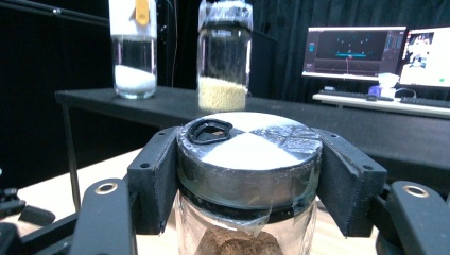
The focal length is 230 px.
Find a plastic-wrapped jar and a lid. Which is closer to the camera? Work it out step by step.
Plastic-wrapped jar: at (225, 21), depth ≈ 22.2 cm
Lid: at (248, 153), depth ≈ 7.6 cm
Compare the depths: 7.6 < 22.2
Answer: lid
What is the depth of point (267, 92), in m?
2.07
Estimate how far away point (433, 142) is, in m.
0.18
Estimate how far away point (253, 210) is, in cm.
7.0
